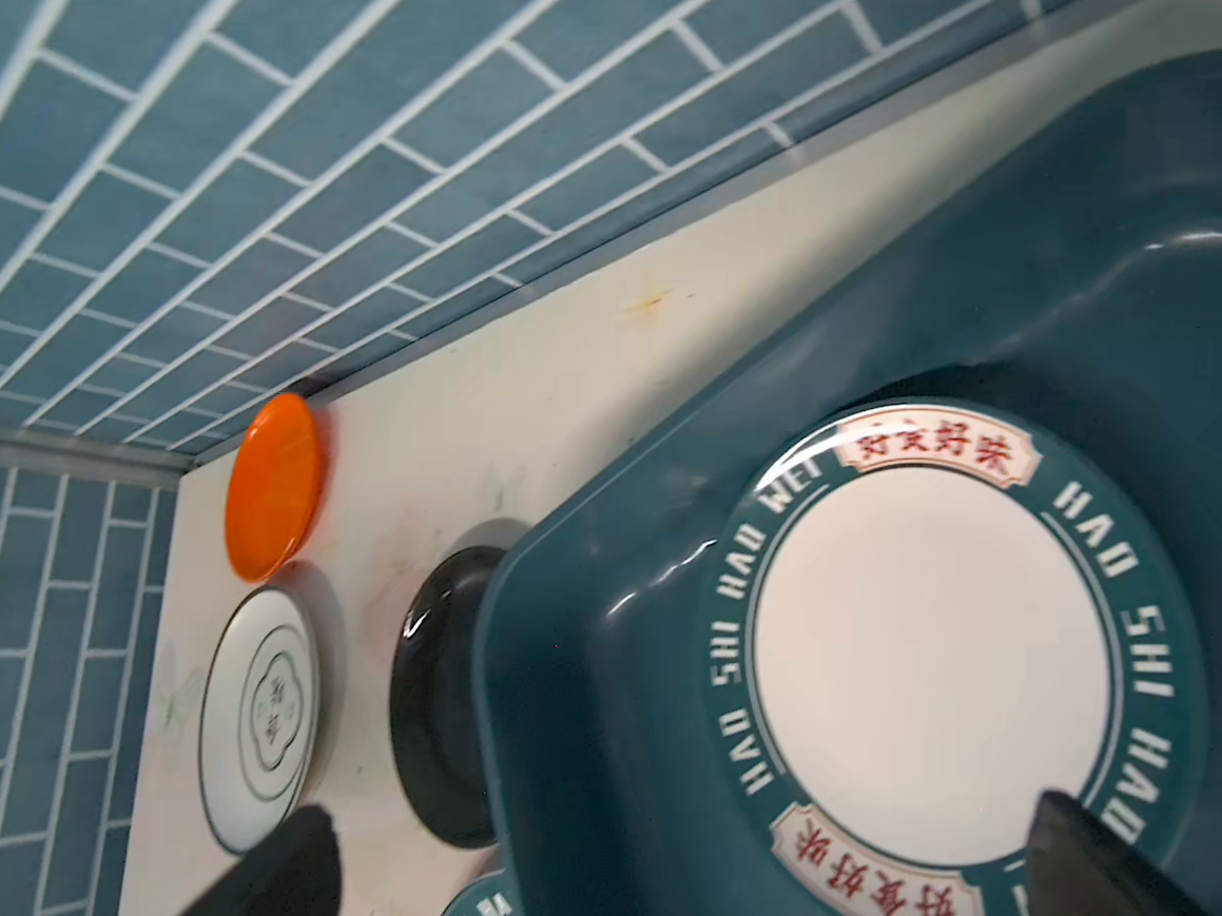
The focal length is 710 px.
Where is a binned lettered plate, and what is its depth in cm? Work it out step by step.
Location: (945, 625)
Edges: (749, 820), (1148, 527)
Apparent span = √((1148 - 749)² + (820 - 527)²) = 495 px
Physical span ≈ 17.5 cm
Distance = focal length · physical span / apparent span = 710 · 17.5 / 495 = 25.1 cm
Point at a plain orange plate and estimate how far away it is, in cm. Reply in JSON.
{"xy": [277, 471], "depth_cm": 62.5}
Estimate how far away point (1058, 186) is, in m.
0.23
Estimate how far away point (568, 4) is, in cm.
30.2
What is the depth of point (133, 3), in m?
0.29
